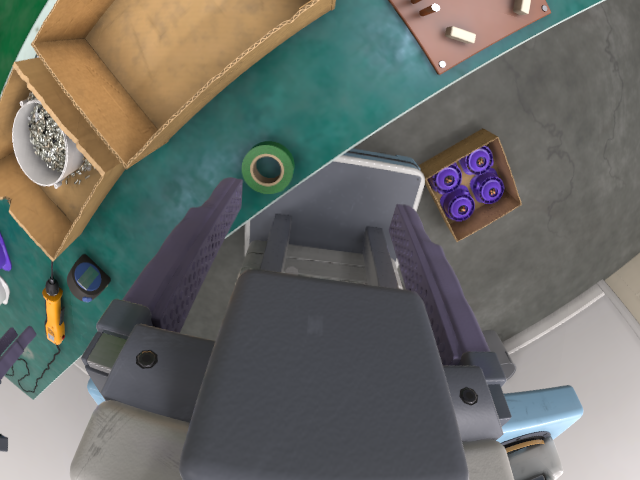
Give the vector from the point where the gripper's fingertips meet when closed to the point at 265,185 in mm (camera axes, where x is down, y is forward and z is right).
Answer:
(-47, 212, -65)

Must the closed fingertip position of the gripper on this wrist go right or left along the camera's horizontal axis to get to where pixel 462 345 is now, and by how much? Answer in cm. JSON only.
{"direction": "right", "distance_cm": 4.3}

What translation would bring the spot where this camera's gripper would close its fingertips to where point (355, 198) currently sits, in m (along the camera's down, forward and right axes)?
(-0.111, 0.826, 0.112)

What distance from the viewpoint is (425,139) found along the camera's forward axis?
109.8cm

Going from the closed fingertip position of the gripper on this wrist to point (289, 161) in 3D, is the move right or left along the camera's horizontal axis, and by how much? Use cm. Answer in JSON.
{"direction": "left", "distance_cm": 3.4}

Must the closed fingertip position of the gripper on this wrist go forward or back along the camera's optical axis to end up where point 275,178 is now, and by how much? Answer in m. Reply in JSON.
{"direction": "forward", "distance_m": 0.221}

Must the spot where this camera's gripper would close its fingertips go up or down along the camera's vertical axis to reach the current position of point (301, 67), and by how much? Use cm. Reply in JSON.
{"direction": "up", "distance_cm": 17.4}

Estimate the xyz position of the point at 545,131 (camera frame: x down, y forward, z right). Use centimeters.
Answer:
(-44.7, 103.9, 92.8)

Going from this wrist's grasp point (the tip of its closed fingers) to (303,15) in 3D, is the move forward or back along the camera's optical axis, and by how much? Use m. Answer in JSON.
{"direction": "forward", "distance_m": 0.059}

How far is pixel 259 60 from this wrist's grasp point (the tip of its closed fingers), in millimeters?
246

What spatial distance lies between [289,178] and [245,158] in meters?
0.06

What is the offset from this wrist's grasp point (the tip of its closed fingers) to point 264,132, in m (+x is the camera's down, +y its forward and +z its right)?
(-0.109, 0.195, -0.065)

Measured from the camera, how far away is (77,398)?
5.741 ft

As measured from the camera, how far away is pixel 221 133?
36.3 centimetres

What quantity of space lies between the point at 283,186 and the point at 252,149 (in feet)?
0.19

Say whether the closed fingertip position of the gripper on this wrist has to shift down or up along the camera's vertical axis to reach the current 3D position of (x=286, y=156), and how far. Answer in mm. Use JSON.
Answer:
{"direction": "up", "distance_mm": 78}

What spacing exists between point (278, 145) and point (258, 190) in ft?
0.20

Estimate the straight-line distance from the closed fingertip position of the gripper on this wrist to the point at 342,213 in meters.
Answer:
0.86

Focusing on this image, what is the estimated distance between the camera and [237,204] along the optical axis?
158 mm

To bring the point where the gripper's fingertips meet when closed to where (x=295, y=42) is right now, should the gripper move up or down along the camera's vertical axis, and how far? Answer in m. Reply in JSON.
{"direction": "up", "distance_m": 0.199}
